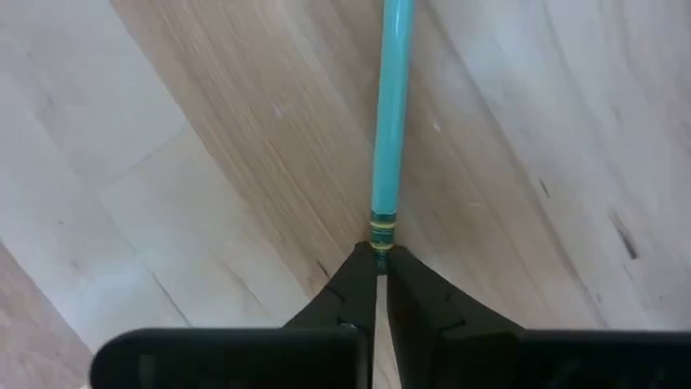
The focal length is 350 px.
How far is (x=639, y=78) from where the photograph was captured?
8.2cm

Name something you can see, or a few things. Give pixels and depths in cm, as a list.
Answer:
- teal pencil [390,119]: 8.7 cm

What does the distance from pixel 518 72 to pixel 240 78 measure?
0.228 feet

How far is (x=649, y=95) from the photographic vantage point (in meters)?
0.082

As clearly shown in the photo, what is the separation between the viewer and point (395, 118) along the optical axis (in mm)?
86

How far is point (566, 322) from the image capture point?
9.8cm

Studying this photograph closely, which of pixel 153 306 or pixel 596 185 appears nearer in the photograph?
pixel 596 185

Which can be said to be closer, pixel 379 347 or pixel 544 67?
pixel 544 67

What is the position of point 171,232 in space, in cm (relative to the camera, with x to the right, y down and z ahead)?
(-5.2, 1.1, 10.3)

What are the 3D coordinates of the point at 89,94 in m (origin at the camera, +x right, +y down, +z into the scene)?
(-0.071, -0.028, 0.095)

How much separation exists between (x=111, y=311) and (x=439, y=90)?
0.121 meters

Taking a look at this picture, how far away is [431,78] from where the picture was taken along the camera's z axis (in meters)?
0.086

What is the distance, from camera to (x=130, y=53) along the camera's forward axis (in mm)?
91

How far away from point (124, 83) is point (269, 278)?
0.067 meters

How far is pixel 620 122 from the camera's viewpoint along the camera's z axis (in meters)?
0.084

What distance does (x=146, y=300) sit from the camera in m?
0.110

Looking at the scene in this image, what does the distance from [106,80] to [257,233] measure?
0.058m
